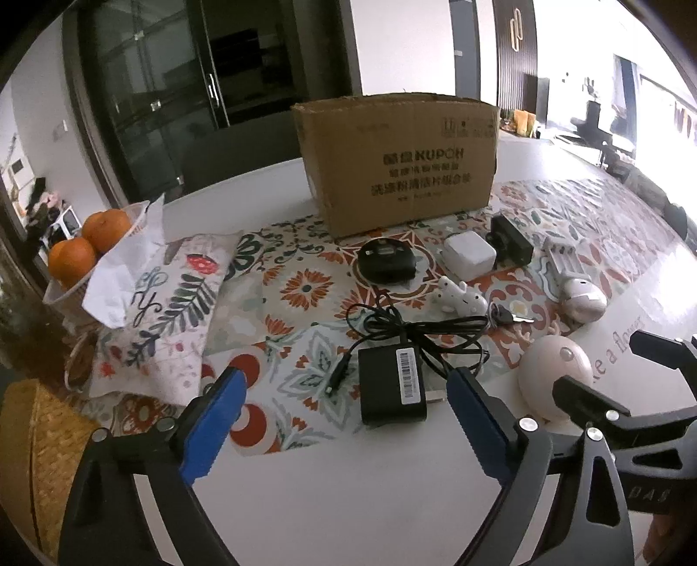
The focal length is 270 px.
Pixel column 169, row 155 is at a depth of 45 in.
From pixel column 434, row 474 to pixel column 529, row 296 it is 8 in.
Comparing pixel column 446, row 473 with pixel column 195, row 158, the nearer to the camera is pixel column 446, row 473.
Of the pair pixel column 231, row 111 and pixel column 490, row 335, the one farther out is pixel column 231, row 111.
